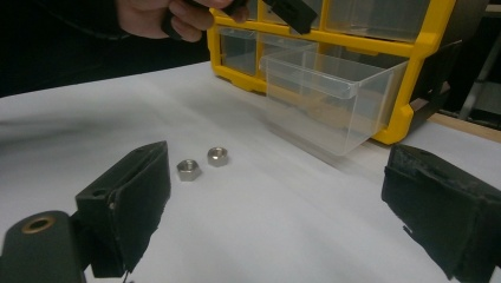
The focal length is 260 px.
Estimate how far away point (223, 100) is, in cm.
44.0
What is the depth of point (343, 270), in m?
0.18
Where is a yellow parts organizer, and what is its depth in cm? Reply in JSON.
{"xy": [405, 40], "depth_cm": 27.0}
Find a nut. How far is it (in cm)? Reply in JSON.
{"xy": [188, 169], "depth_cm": 26.6}
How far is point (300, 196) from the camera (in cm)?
24.2
